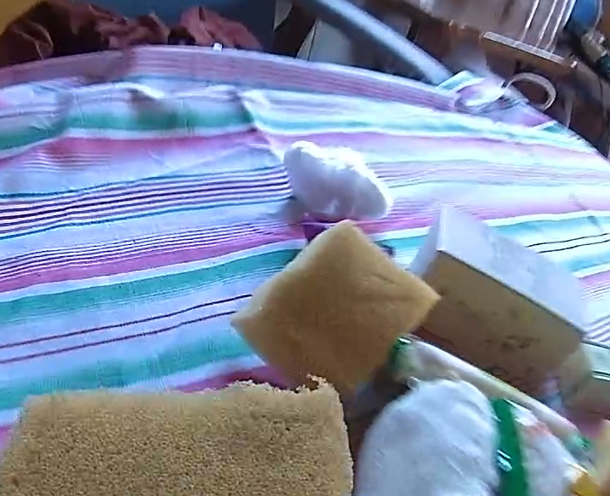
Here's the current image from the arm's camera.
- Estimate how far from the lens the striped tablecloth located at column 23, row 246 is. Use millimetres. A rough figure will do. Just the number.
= 238
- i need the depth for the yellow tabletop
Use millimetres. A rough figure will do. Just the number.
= Yellow tabletop not found
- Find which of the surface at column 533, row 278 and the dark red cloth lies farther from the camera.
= dark red cloth
